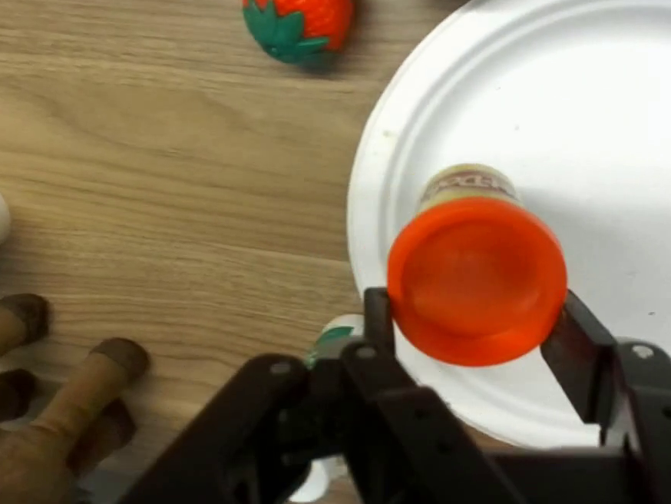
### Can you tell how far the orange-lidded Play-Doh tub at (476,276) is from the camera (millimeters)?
~154mm.

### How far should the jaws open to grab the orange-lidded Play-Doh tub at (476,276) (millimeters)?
~48mm.

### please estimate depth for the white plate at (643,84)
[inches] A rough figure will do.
~9in.

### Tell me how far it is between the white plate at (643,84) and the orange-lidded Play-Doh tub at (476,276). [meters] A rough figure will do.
~0.13m.

